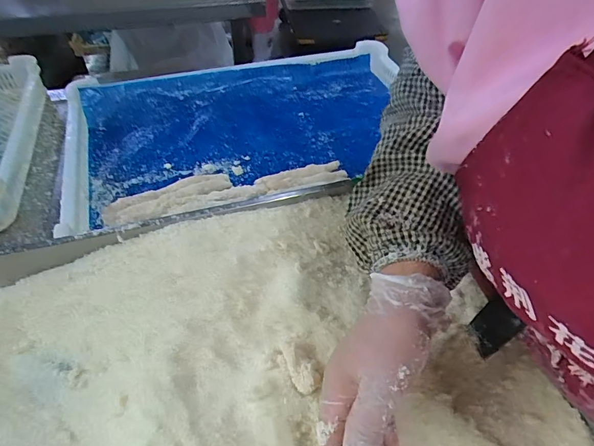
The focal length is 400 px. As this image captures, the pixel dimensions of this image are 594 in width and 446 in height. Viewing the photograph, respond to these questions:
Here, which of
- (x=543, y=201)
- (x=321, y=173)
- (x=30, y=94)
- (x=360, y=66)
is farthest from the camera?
(x=360, y=66)

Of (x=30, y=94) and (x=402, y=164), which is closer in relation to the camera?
(x=402, y=164)

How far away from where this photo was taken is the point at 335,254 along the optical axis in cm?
45.9

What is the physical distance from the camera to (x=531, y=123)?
0.195 metres

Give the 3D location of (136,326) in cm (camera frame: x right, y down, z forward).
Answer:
(-16.2, 10.5, 40.5)

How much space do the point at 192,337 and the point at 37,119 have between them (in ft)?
1.780

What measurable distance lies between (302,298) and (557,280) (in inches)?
10.30

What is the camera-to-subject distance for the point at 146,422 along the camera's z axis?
345 millimetres

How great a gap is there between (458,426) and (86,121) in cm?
68.1

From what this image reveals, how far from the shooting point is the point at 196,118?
2.287 feet

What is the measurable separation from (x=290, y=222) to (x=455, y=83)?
268 millimetres

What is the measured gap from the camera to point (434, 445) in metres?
0.348

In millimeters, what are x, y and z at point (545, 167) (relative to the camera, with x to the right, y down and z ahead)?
(119, -27, 192)

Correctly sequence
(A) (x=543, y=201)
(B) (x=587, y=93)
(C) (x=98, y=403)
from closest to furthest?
(B) (x=587, y=93), (A) (x=543, y=201), (C) (x=98, y=403)

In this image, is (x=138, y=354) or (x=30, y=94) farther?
(x=30, y=94)

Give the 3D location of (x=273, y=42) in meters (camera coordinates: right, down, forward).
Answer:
(-0.149, -1.155, 2.568)

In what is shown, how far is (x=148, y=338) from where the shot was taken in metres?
0.395

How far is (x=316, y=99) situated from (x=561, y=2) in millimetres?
605

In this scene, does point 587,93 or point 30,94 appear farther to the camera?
point 30,94

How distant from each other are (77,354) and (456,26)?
1.477ft

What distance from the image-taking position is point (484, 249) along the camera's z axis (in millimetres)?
250

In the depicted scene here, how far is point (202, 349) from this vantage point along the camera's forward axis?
1.270 ft

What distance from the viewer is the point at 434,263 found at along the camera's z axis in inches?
11.43
